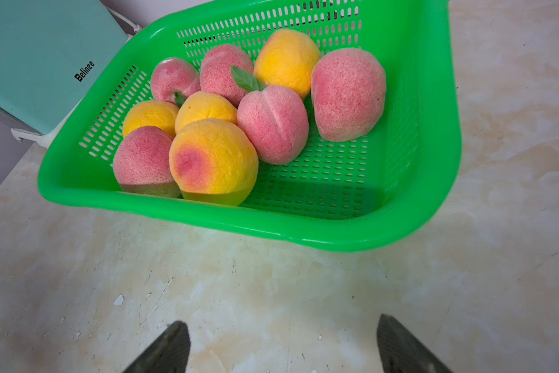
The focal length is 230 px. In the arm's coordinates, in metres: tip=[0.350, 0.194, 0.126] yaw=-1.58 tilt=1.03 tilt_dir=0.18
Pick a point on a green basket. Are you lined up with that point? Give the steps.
Green basket: at (424, 143)
Going straight down, the gripper lands at: (325, 343)
Gap right in the image: about 0.080 m
Gap up in the image: about 0.094 m
Image right, in the arm's axes = (cos(yaw), sin(yaw)) = (cos(-1.58), sin(-1.58)) = (-0.009, -1.000)
Image up, in the arm's axes = (-sin(yaw), cos(yaw)) = (1.000, -0.009)
Move = gap right * image right + gap up * image up = 0.080 * (-0.009, -1.000) + 0.094 * (1.000, -0.009) = (0.093, -0.081) m
Target = tip + move = (0.350, 0.194) + (0.093, -0.081) = (0.443, 0.113) m
Length of the move = sqrt(0.093^2 + (-0.081)^2) = 0.123 m
Lined up (within 0.02 m)? 0.123 >= 0.02, so no
